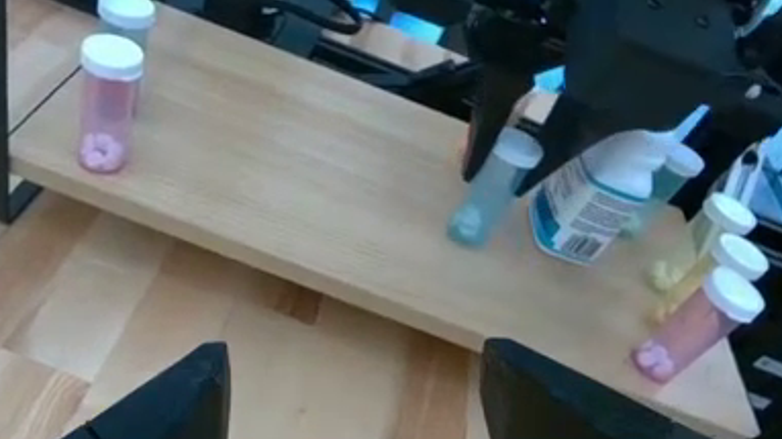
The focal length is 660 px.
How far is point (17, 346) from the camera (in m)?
0.29
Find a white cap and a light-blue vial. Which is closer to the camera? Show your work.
White cap: at (109, 52), depth ~ 28.2 cm
Light-blue vial: at (517, 150), depth ~ 32.8 cm
Depths: 28.2 < 32.8
Answer: white cap
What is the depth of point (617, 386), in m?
0.32
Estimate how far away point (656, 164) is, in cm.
34.2
